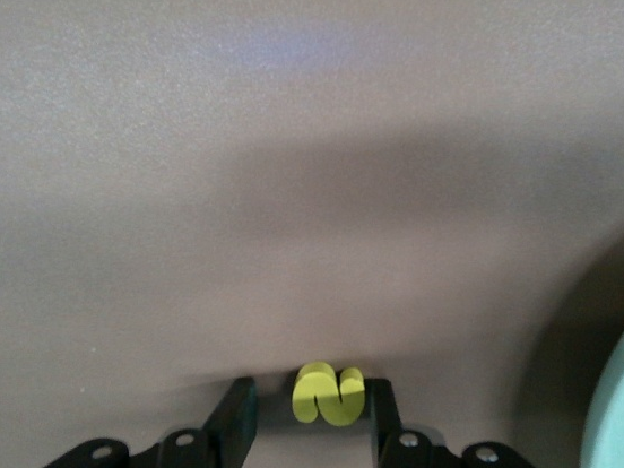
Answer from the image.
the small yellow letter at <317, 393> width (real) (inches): 0.9
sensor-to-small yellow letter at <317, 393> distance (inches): 5.7
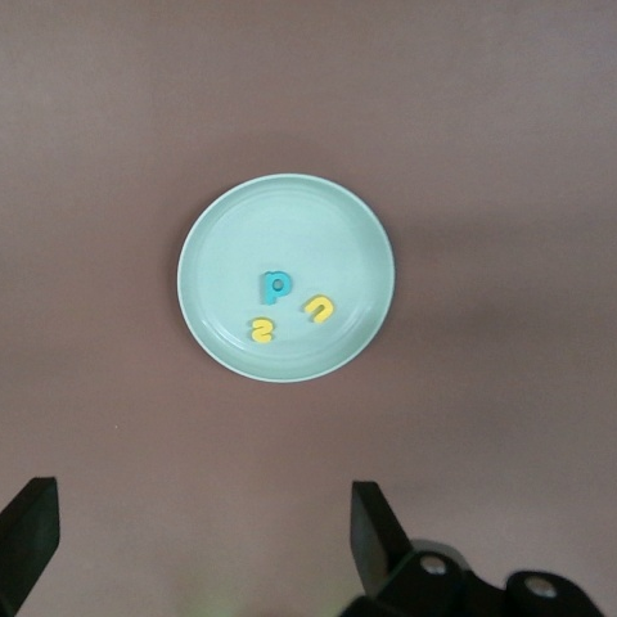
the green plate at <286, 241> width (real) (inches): 7.8
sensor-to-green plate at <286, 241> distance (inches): 18.3
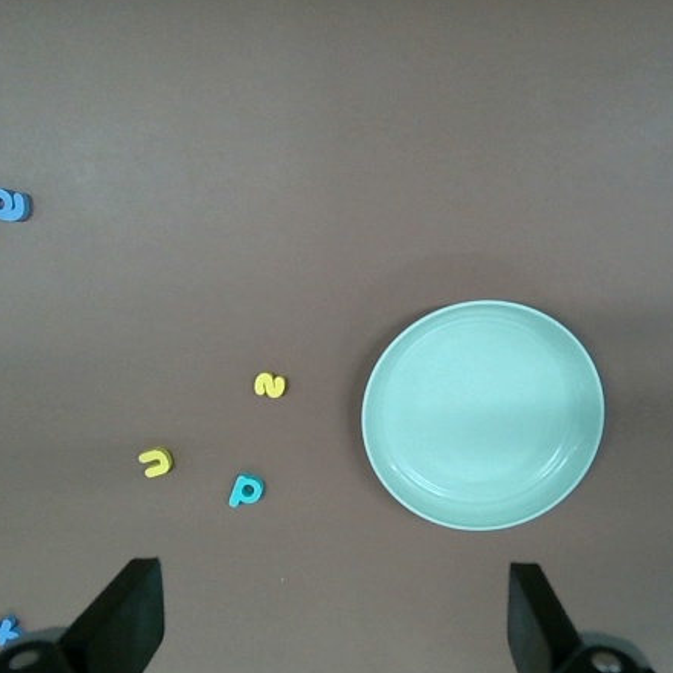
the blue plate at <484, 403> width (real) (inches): 7.8
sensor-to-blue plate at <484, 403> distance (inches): 19.8
